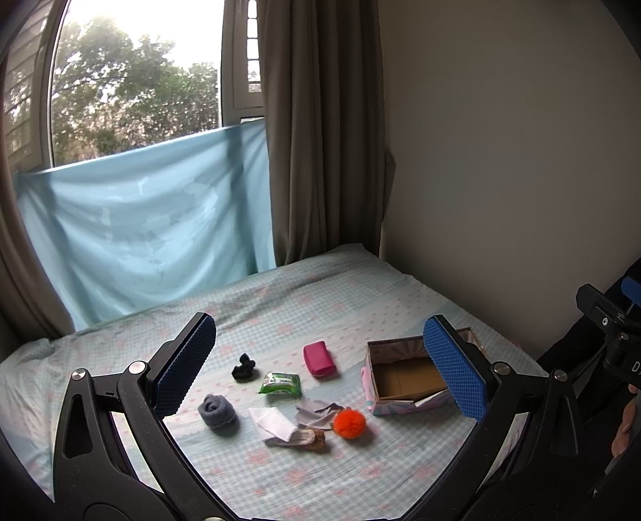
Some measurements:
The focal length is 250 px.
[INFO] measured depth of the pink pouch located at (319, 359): 24.5 inches
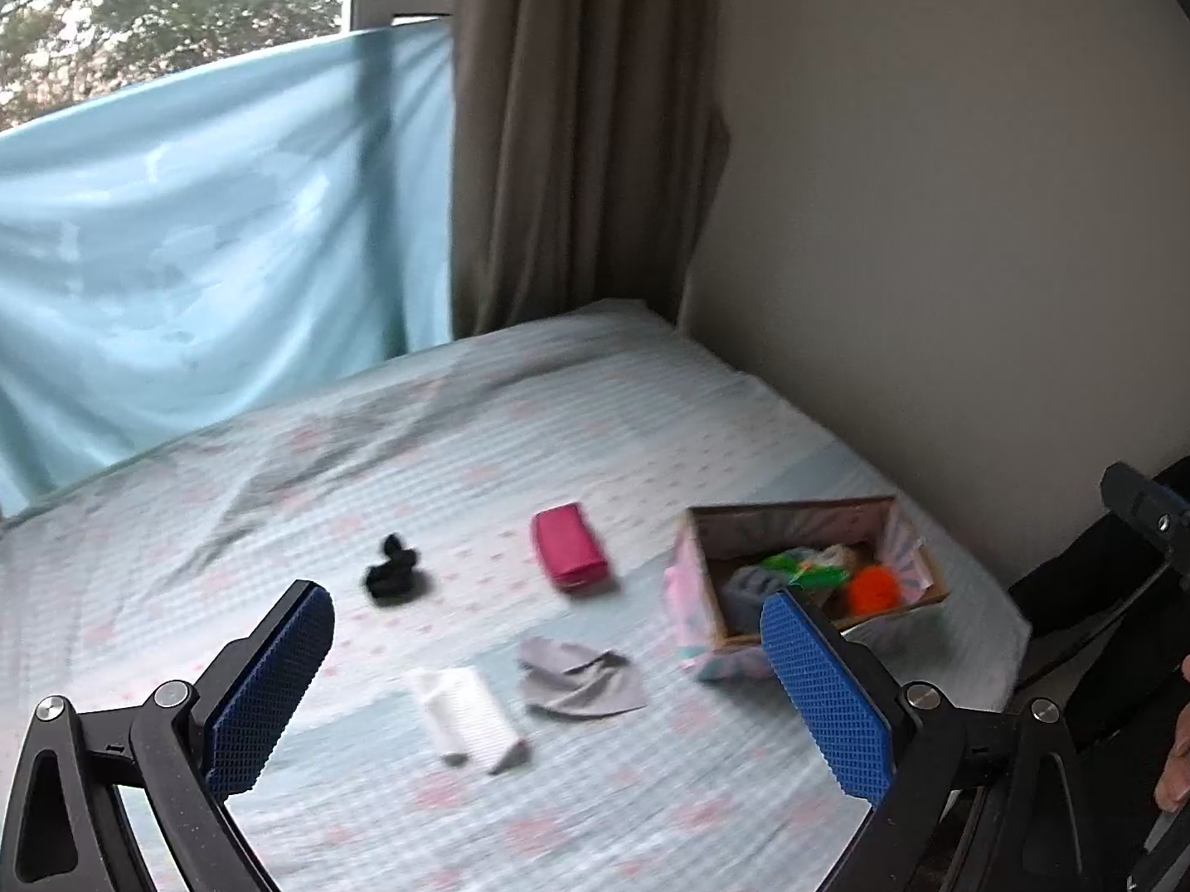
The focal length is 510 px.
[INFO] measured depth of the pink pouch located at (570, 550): 22.8 inches
